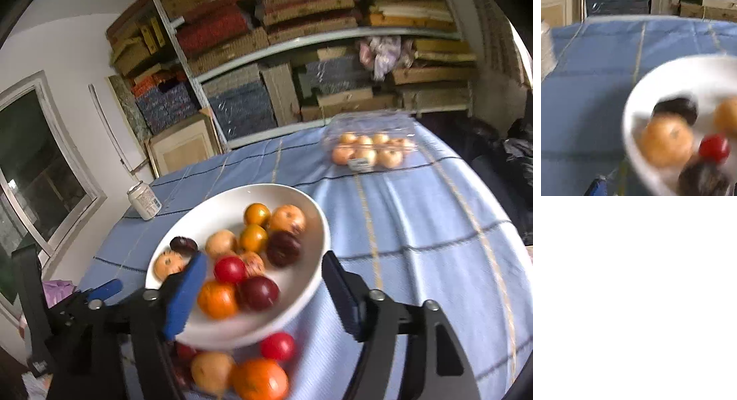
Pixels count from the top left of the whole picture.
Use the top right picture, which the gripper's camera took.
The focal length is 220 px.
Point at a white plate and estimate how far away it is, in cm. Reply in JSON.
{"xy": [706, 75], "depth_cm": 29.5}
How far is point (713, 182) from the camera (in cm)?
16.2
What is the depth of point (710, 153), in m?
0.188
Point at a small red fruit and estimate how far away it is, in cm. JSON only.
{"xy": [715, 148], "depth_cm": 18.9}
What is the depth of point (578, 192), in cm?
18.0
